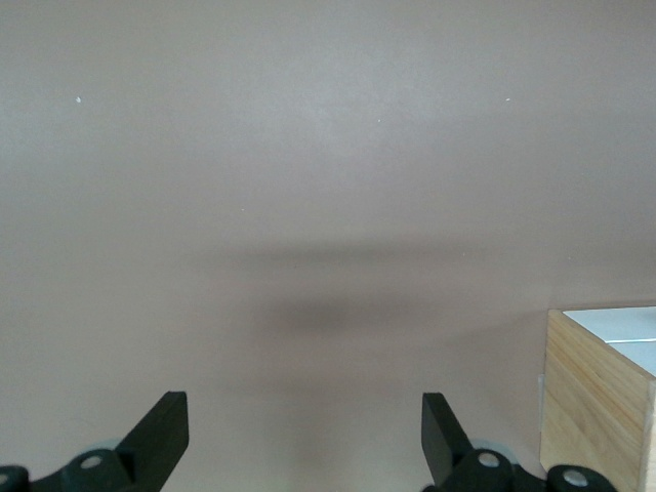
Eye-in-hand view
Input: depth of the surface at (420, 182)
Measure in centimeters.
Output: 53.6 cm.
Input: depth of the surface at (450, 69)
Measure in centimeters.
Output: 50.2 cm.
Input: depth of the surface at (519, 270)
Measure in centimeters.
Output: 55.7 cm.
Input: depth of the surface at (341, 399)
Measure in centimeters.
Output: 61.2 cm.
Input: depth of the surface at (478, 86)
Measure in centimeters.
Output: 50.6 cm.
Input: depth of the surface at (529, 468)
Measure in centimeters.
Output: 62.5 cm.
